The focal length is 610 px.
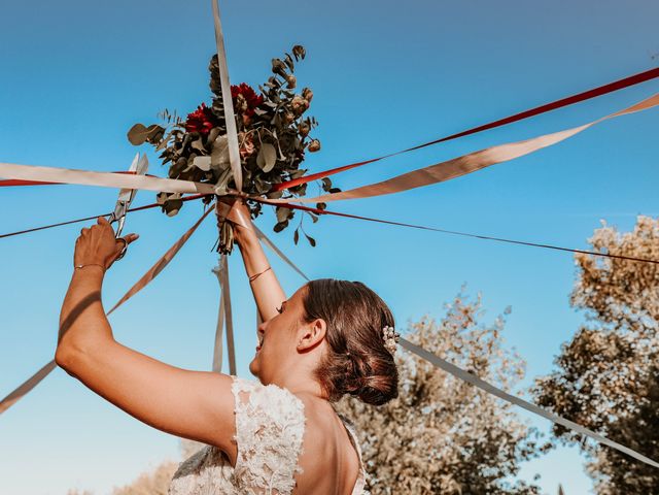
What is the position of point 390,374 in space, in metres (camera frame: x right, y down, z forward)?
(0.23, 0.47, 2.25)

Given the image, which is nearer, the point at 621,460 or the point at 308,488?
the point at 308,488

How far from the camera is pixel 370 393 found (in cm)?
222

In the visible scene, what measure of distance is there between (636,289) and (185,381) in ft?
54.6

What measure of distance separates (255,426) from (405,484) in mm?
13883

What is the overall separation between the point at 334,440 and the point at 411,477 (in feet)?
44.8

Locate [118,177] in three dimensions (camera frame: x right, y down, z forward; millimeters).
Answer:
(-802, -265, 2312)

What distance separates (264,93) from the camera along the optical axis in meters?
2.86

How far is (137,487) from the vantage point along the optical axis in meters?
18.1

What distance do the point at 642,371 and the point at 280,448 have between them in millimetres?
15830

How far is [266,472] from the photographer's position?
184 centimetres

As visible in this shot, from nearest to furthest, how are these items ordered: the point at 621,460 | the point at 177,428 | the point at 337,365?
the point at 177,428 → the point at 337,365 → the point at 621,460

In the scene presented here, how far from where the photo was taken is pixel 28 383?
8.17 ft

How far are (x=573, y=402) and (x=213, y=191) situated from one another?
16023 millimetres

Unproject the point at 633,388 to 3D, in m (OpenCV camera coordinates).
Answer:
(7.79, 3.60, 15.54)

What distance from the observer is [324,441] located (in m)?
2.00

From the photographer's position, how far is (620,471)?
1541 centimetres

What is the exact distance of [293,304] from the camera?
7.73 ft

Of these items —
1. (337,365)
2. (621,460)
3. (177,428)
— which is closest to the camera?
(177,428)

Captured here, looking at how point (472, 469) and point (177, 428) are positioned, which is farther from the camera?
point (472, 469)

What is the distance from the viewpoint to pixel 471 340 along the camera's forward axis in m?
17.4

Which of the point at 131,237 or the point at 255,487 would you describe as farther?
the point at 131,237

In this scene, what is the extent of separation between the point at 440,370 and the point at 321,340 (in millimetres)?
14422
